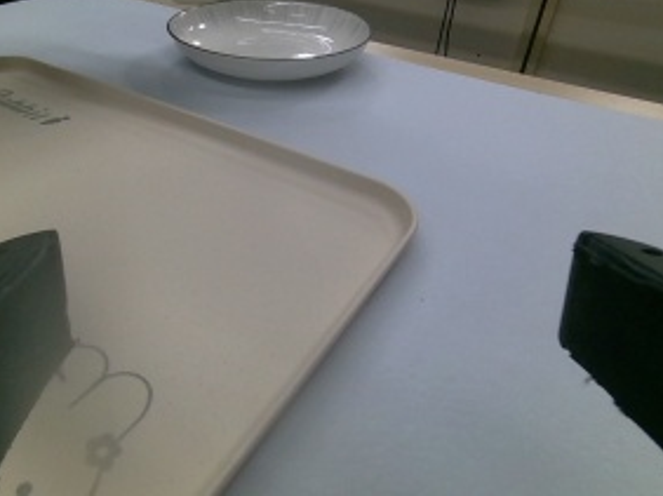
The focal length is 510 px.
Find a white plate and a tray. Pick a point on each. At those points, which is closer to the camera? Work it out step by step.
White plate: pixel (266, 41), depth ≈ 49.5 cm
Tray: pixel (236, 243), depth ≈ 25.6 cm
Compare the depths: 25.6 < 49.5
Closer to the camera: tray
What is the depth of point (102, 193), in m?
0.286
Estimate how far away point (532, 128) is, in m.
0.366
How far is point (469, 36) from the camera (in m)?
1.457
